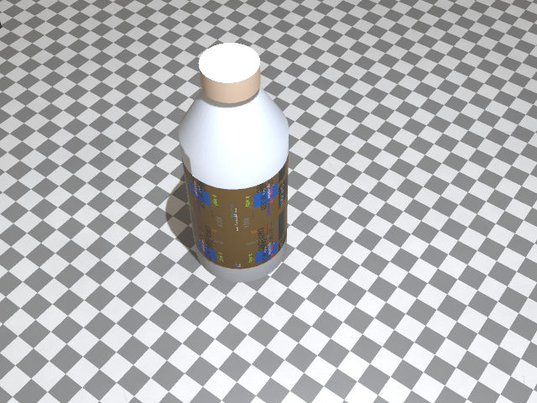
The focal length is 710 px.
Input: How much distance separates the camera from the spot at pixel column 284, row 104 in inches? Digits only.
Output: 21.6
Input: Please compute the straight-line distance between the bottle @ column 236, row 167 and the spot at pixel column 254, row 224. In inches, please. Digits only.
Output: 2.0
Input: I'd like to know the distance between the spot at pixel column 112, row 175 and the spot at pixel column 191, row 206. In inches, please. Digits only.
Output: 4.5
